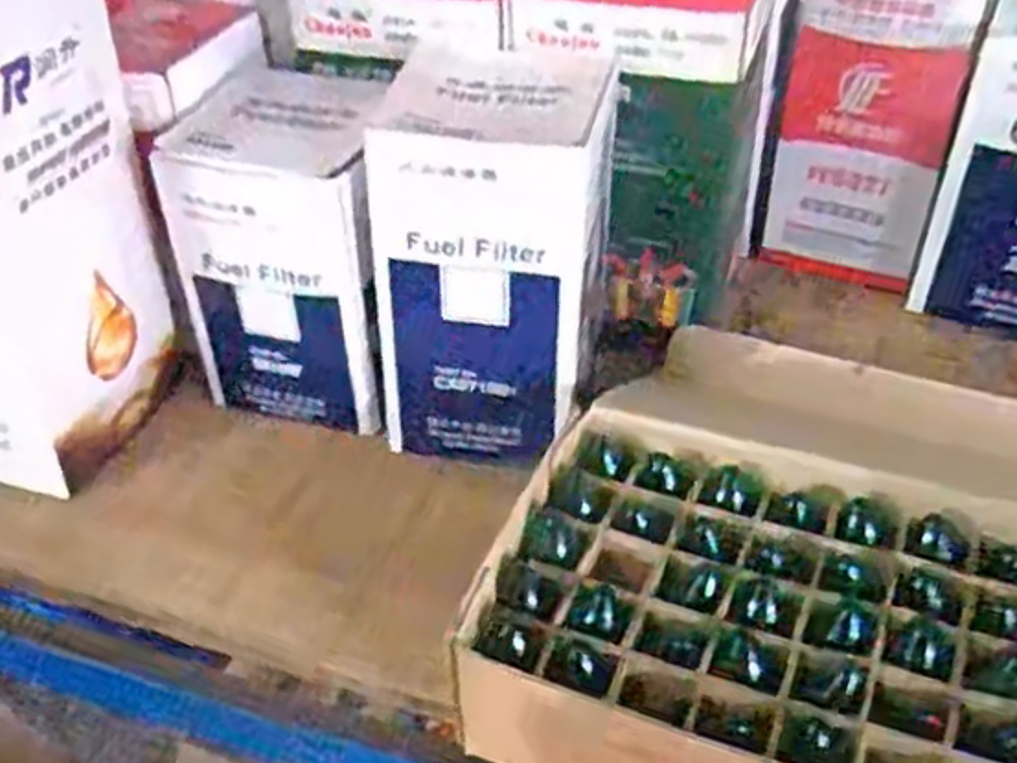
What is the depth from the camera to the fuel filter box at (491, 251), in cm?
48.8
